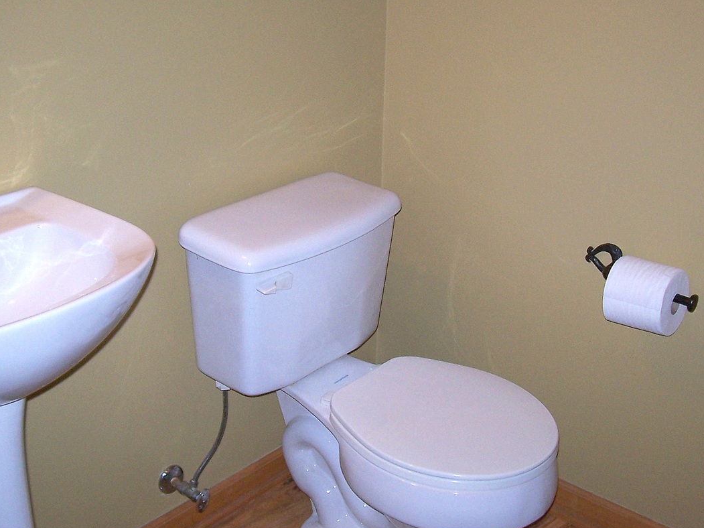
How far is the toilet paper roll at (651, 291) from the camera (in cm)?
172.0
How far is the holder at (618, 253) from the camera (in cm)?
176.3
